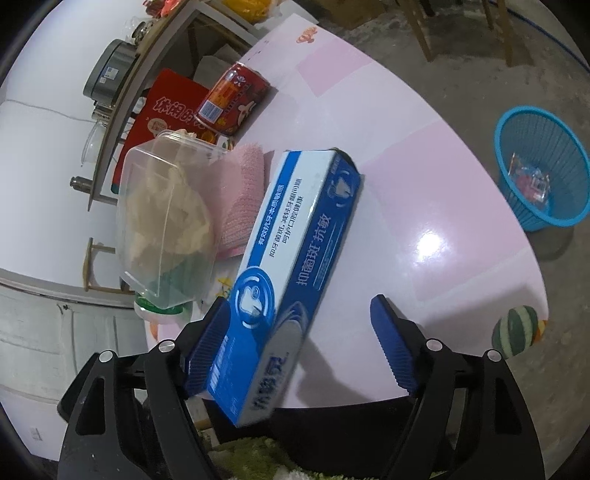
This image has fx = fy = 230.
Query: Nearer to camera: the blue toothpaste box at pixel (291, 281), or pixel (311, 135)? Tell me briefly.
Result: Should be the blue toothpaste box at pixel (291, 281).
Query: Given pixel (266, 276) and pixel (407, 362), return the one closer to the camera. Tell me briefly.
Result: Should be pixel (407, 362).
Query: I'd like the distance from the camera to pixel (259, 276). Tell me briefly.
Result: 0.141 metres or so.
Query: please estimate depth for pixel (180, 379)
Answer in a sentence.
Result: I'd say 0.060 metres.
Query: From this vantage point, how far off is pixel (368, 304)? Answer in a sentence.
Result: Its depth is about 0.129 metres.
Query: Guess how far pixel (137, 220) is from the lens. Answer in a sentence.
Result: I'd say 0.159 metres.
